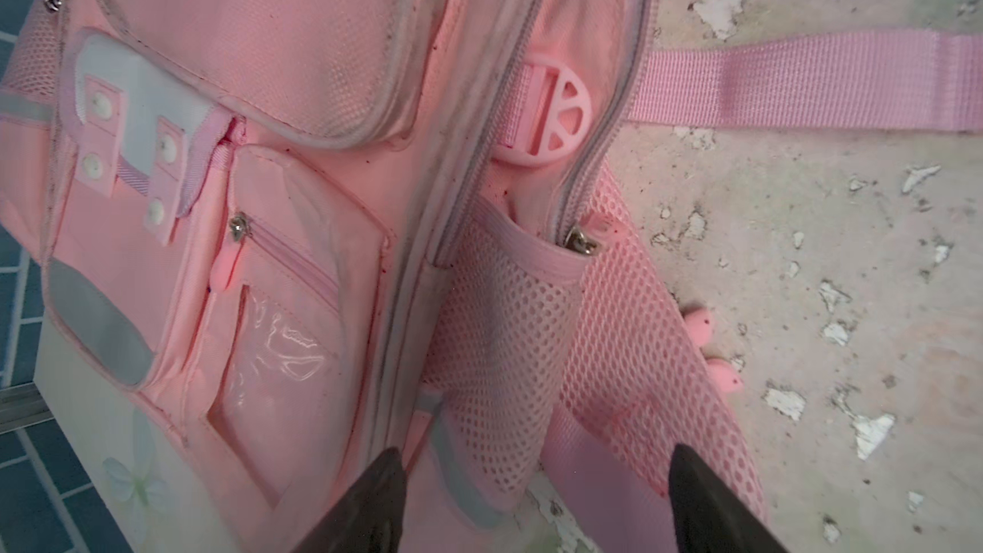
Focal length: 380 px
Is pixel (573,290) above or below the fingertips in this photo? above
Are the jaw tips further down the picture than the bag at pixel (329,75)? yes
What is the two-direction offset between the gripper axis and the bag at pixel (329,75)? left 7.0 cm, then up 7.6 cm
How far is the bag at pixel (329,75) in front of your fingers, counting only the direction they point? 8.3 cm
